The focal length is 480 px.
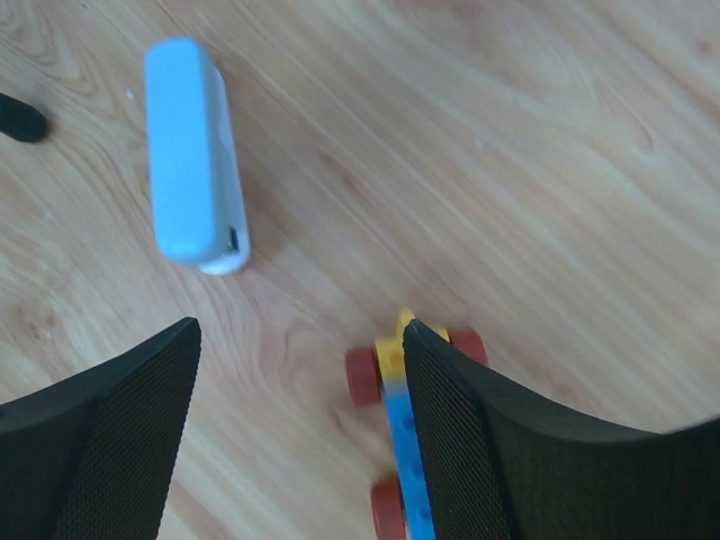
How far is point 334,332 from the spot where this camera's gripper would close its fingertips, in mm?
95

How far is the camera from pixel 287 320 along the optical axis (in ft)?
0.796

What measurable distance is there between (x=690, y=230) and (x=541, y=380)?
0.100 meters

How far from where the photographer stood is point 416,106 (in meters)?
0.244

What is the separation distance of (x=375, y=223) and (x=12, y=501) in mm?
200

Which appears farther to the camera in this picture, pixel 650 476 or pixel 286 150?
pixel 286 150

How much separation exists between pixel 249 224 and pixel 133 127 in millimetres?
82

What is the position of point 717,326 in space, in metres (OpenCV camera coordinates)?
(0.167, 0.027, 0.240)

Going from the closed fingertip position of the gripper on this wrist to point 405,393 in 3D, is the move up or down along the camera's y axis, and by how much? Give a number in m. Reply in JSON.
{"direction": "down", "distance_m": 0.033}

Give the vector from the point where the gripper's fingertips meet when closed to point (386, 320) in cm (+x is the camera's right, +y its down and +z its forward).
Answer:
(3.1, 0.6, 9.4)

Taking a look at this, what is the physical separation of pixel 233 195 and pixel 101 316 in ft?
0.328

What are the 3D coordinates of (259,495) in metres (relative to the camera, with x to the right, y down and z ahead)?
(-0.051, 0.114, 0.241)

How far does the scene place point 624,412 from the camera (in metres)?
0.240

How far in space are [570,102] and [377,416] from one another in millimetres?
180

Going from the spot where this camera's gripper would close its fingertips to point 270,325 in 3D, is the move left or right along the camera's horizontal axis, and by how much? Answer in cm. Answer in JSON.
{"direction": "left", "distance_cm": 2.7}

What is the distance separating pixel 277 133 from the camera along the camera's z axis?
245 mm

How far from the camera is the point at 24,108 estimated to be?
0.230 metres

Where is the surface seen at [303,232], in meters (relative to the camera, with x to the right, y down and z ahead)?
(-0.029, -0.019, 0.243)

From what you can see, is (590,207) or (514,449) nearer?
(514,449)

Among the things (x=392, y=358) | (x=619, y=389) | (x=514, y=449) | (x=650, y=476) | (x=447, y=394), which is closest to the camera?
(x=650, y=476)

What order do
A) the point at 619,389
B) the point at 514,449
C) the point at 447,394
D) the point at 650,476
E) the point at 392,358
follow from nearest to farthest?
the point at 650,476 → the point at 514,449 → the point at 447,394 → the point at 392,358 → the point at 619,389

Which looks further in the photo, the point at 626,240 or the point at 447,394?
the point at 626,240

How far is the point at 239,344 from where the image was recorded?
0.796 ft

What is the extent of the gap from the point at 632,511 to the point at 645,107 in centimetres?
24.5

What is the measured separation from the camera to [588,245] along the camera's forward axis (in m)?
0.242

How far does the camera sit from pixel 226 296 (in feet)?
0.798

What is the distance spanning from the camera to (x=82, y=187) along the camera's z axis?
0.245m
